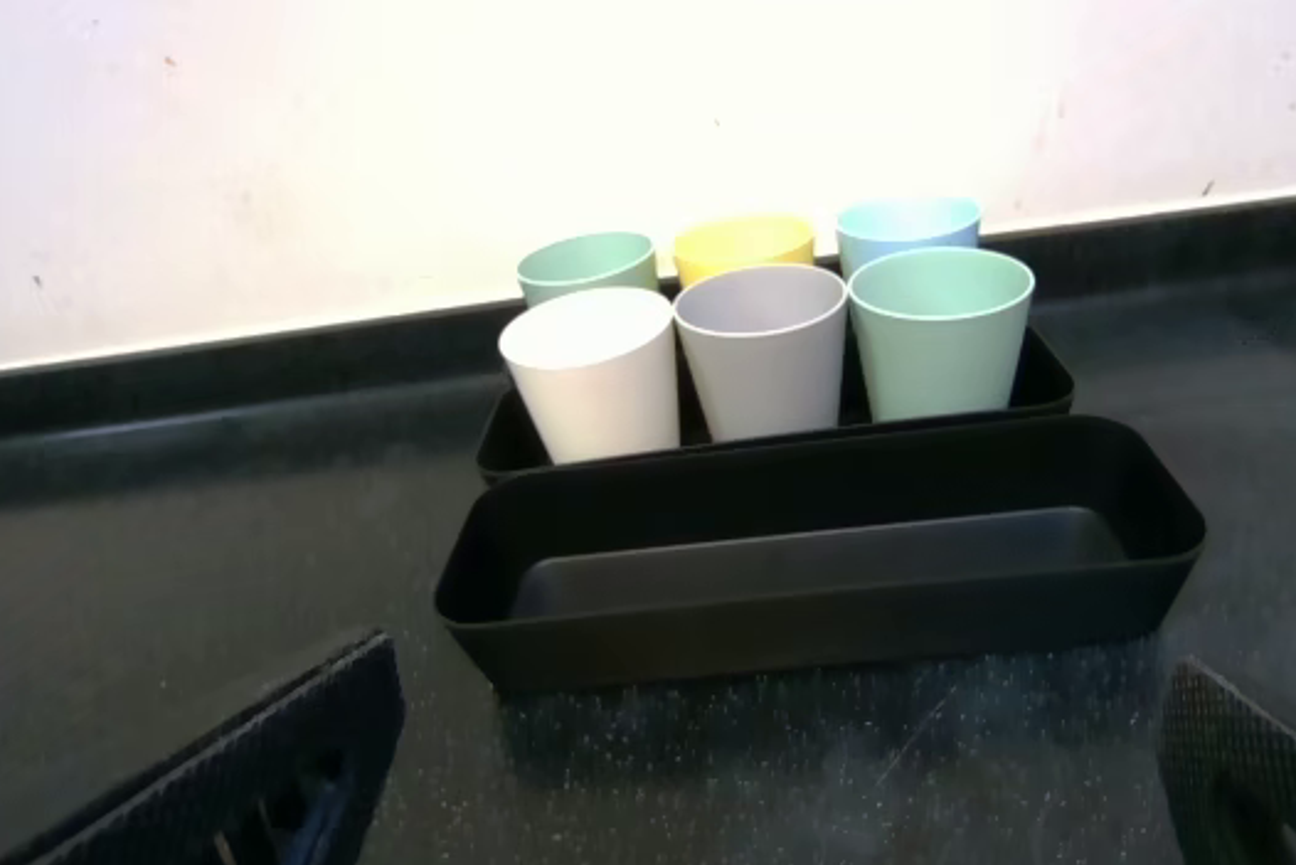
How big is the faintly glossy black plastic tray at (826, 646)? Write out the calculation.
True size ~ 26.9 cm
Edge pixels: (440, 583), (1203, 516)
Size in pixels = sqrt((1203 - 440)**2 + (583 - 516)**2) = 766 px
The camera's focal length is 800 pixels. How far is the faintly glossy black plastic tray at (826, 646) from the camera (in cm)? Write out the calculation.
Distance from the camera = focal length * true size / size in pixels = 800 * 26.9 / 766 = 28.1 cm
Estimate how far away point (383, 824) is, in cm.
25.5
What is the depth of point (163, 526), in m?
0.425
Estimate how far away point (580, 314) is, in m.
0.369
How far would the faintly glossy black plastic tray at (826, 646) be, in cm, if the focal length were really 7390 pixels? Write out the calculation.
Distance from the camera = focal length * true size / size in pixels = 7390 * 26.9 / 766 = 259.5 cm
